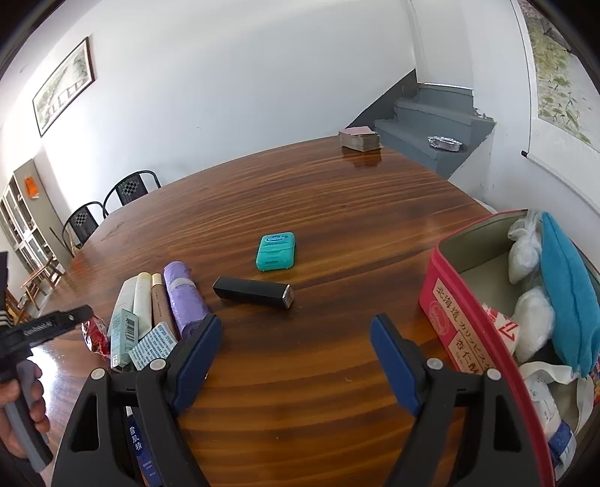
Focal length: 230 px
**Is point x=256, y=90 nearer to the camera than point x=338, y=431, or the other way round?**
point x=338, y=431

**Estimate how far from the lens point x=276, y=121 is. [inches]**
61.3

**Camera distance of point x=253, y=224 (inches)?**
12.9

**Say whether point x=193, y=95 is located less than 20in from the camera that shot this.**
No

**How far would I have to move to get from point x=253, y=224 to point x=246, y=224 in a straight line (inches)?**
0.4

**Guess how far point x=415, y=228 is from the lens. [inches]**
9.9

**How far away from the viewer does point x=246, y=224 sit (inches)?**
13.1

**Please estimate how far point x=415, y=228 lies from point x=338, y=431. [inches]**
9.1

